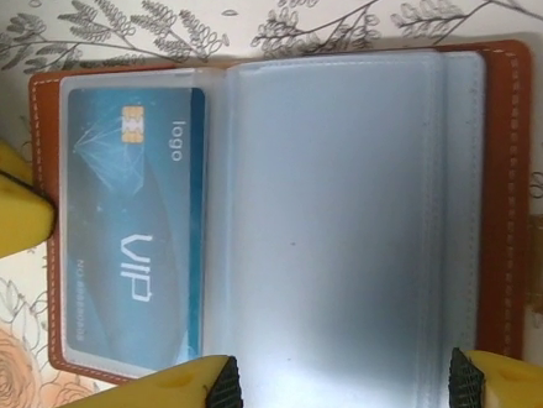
1. What's the overall length of the blue credit card at <136, 141> in centimeters? Format: JSON
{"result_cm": 8.5}
2. How far away does the blue credit card at <136, 141> sit from the point where this was shot in centimeters? Format: JSON
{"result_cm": 14.4}
